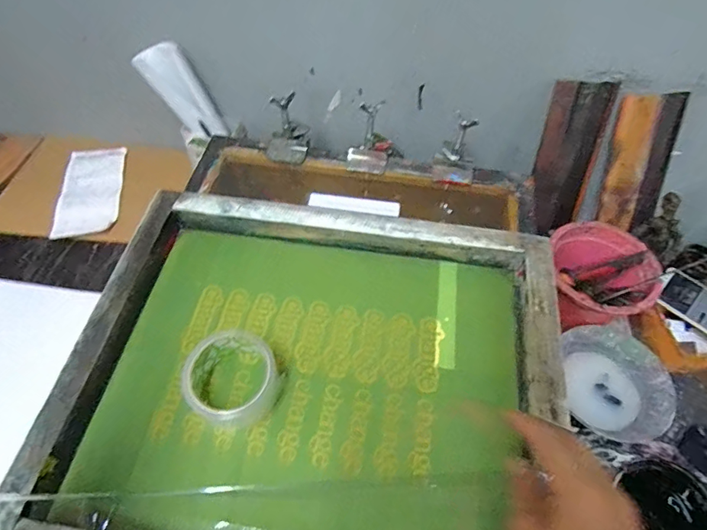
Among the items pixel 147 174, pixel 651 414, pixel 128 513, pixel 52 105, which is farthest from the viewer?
pixel 52 105

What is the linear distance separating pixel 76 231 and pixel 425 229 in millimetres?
618

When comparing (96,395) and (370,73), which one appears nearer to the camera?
(96,395)

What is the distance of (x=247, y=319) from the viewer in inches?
21.26

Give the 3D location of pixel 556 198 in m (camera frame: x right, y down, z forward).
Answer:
(0.325, -0.107, 0.718)

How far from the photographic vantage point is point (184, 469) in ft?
1.46

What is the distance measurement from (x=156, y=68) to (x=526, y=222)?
62.9cm

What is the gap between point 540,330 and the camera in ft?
1.62

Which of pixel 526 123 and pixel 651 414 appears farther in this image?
pixel 526 123

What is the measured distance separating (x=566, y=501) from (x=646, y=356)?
0.46m

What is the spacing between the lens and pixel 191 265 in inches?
22.62

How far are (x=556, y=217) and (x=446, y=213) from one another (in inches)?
6.91

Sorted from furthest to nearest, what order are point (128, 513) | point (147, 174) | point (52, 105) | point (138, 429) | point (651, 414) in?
point (52, 105) > point (147, 174) > point (651, 414) > point (138, 429) > point (128, 513)

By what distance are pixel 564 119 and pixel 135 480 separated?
718 mm

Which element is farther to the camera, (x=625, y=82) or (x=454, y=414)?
(x=625, y=82)

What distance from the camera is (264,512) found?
419mm

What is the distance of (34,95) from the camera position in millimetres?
1004

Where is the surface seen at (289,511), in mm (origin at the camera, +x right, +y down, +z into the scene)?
(-60, 231, 420)

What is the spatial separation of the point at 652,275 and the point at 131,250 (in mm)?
686

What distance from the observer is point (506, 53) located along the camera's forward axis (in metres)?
0.68

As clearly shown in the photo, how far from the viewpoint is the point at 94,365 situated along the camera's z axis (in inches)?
18.29

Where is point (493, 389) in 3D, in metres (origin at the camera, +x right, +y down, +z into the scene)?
(0.155, 0.137, 0.495)

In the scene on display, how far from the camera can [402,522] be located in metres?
0.41
